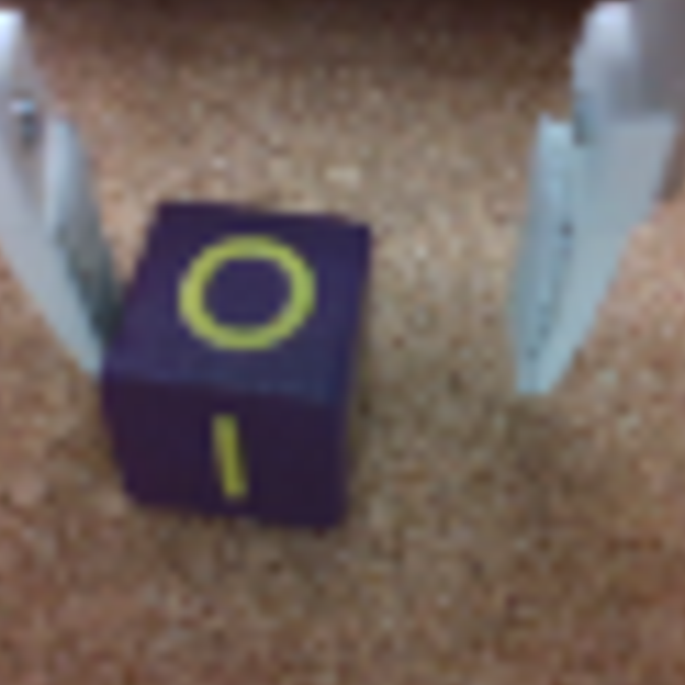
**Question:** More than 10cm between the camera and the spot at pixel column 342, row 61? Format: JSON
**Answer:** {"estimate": true}

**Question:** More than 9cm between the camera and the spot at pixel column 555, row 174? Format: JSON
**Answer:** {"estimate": true}

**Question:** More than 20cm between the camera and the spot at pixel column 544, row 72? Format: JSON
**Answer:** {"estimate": true}

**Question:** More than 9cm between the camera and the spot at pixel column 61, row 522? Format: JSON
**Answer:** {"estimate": true}

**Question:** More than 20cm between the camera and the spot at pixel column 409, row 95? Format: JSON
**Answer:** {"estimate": true}

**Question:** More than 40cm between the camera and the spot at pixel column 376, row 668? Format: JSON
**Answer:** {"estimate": false}

